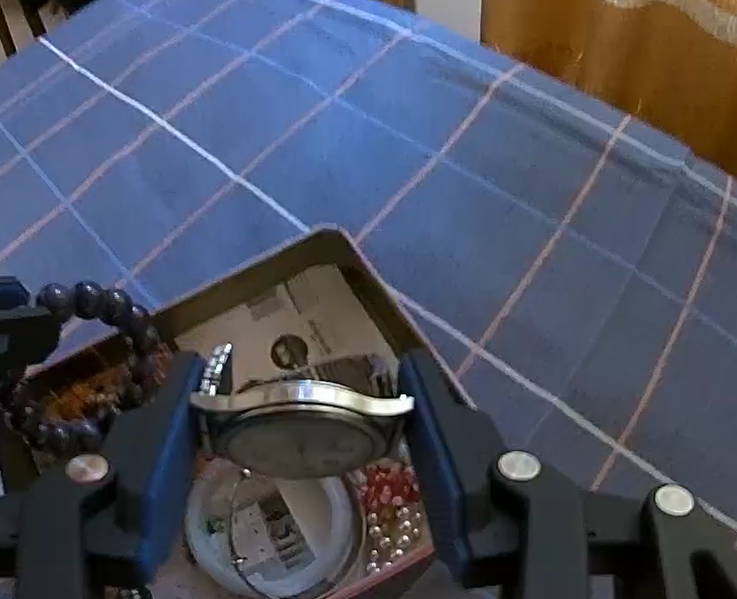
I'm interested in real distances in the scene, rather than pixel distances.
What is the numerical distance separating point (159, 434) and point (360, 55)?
14.15 inches

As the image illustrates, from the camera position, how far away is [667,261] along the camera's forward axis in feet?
0.93

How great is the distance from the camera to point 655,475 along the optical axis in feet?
0.75

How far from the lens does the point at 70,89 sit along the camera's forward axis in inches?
15.50

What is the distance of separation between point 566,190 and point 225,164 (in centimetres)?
21.6

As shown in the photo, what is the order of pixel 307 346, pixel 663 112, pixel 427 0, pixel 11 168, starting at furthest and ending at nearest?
pixel 427 0, pixel 663 112, pixel 11 168, pixel 307 346

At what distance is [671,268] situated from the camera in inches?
11.00

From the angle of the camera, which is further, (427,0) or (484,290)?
(427,0)

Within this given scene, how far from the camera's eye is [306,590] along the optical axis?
204 millimetres

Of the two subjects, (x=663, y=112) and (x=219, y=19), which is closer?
(x=219, y=19)

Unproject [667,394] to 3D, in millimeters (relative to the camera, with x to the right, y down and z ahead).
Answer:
(154, 53, 247)

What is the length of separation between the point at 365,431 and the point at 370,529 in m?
0.13

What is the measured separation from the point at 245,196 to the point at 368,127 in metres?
0.09

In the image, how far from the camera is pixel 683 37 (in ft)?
1.66

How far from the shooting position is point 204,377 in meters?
0.11

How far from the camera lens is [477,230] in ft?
0.99

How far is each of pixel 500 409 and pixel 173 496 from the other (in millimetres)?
197

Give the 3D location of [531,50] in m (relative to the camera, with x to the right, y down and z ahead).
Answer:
(0.242, -0.343, 0.692)

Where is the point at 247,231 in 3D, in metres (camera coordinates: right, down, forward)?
(-0.070, -0.039, 0.309)

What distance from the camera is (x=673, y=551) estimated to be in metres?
0.06

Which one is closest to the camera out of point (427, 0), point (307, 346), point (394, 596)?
point (394, 596)

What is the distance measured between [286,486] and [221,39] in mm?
358

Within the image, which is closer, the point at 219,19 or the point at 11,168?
the point at 11,168
